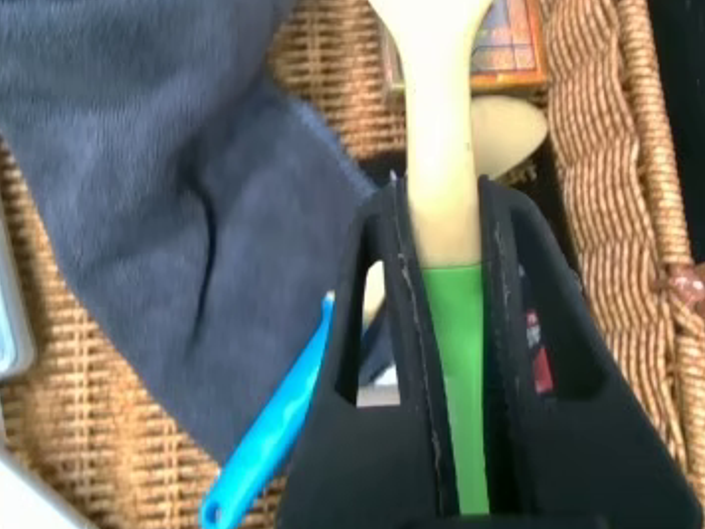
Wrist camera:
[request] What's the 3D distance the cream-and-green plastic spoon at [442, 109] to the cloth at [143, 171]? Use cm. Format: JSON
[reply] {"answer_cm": 9.6}
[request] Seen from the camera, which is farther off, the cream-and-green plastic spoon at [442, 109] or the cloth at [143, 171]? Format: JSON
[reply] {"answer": "cloth"}
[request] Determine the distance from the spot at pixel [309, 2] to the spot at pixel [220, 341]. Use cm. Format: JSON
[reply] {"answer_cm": 13.4}
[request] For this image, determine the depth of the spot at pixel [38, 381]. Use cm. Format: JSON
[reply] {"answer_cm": 22.2}
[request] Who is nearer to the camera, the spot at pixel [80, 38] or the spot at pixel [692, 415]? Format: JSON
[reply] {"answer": "spot at pixel [80, 38]"}
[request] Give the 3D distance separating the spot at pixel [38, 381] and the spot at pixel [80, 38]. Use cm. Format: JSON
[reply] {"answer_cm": 12.2}
